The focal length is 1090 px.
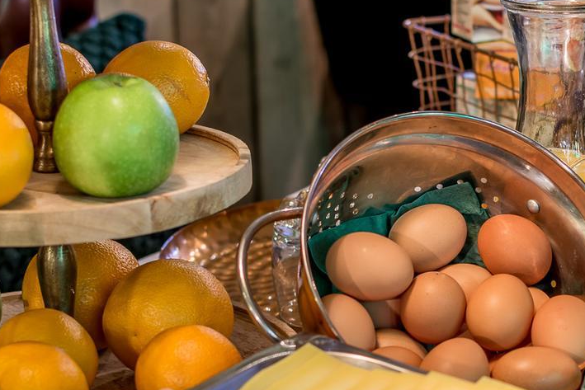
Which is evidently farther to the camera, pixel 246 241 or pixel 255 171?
pixel 255 171

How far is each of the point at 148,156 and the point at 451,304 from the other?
0.94 feet

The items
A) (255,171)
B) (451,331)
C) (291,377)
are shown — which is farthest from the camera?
(255,171)

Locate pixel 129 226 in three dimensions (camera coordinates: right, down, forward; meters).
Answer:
(-0.11, 0.02, 0.77)

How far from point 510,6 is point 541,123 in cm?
12

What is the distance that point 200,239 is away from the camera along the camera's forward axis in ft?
4.20

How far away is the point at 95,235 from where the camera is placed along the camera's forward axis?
0.77 meters

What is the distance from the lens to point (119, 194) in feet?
2.58

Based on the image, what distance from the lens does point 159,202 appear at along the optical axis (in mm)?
777

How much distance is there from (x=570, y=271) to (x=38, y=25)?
49cm

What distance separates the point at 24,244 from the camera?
0.76 metres

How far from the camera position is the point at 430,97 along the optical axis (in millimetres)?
1465

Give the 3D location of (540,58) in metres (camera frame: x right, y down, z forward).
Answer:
(0.22, -0.12, 0.96)

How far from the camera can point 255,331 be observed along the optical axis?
1.03 metres

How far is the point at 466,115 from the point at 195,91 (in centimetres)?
23

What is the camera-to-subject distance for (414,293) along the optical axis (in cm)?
89

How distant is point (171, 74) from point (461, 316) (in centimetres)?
32

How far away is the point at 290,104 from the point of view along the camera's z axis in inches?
123

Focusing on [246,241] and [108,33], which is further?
[108,33]

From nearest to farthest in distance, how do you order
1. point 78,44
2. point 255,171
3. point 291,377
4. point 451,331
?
1. point 291,377
2. point 451,331
3. point 78,44
4. point 255,171

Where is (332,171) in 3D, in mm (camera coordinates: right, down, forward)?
(33, -19, 881)

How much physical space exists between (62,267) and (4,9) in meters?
1.32

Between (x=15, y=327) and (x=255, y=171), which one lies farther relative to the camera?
(x=255, y=171)
